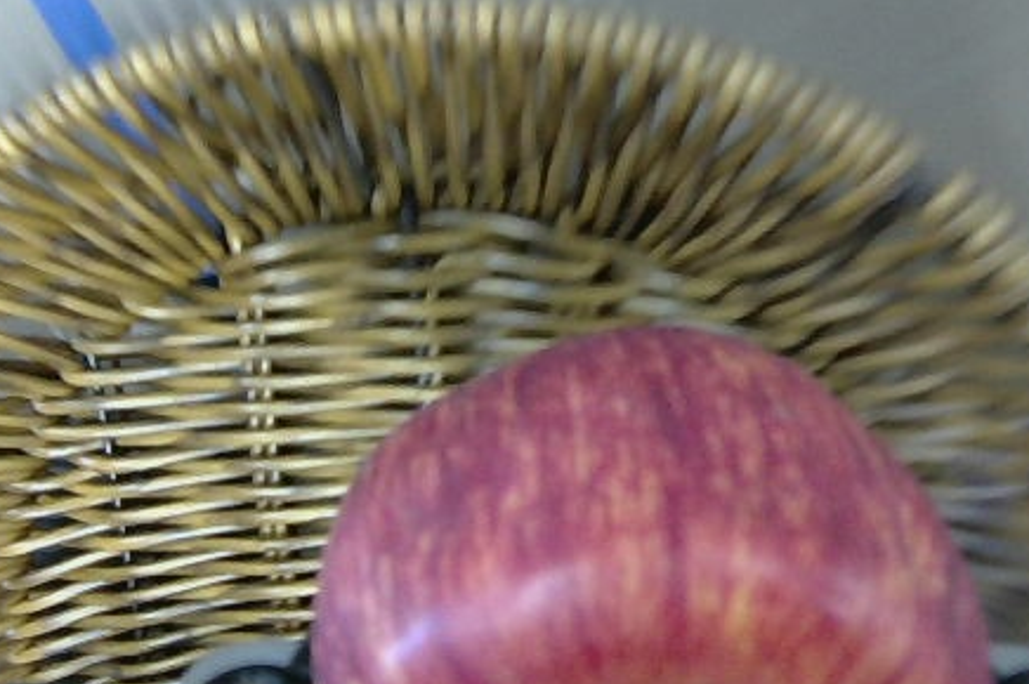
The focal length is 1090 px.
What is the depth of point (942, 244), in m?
0.16
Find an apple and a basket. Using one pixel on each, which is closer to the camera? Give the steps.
Apple: at (631, 562), depth ≈ 9.1 cm
Basket: at (81, 399), depth ≈ 20.6 cm
Comparison: 9.1 < 20.6
Closer to the camera: apple
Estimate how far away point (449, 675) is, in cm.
9.3
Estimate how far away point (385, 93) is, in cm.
16.9
